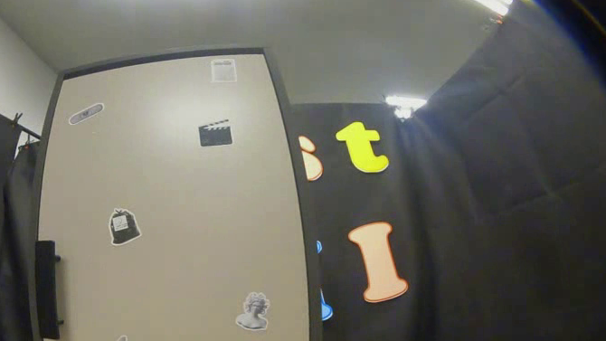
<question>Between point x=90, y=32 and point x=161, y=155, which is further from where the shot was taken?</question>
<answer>point x=90, y=32</answer>
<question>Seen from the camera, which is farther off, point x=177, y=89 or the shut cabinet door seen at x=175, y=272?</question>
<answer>point x=177, y=89</answer>
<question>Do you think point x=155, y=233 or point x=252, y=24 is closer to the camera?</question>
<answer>point x=155, y=233</answer>
